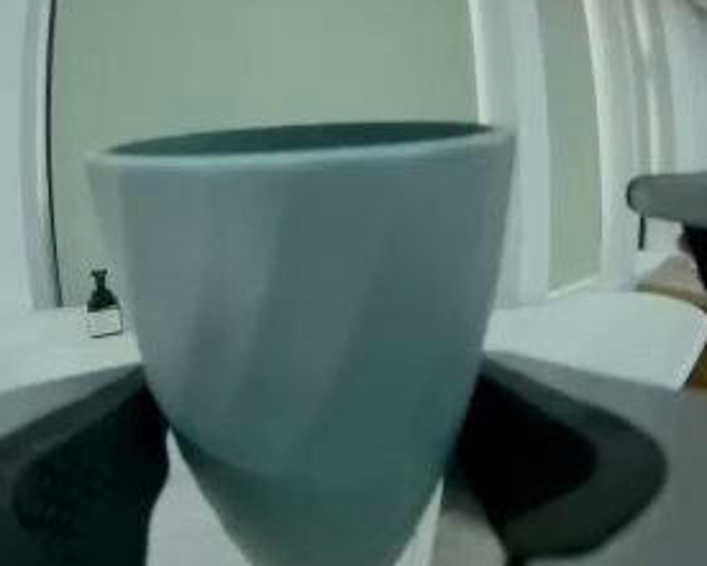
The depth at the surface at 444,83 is 4.9 feet.
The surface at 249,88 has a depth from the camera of 3.5 feet.
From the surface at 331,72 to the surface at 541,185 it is 3.7 feet.
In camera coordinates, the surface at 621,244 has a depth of 7.7 feet.
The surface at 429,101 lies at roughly 4.8 feet from the camera.
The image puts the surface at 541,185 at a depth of 5.6 feet.
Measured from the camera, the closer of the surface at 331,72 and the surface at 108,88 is the surface at 108,88.
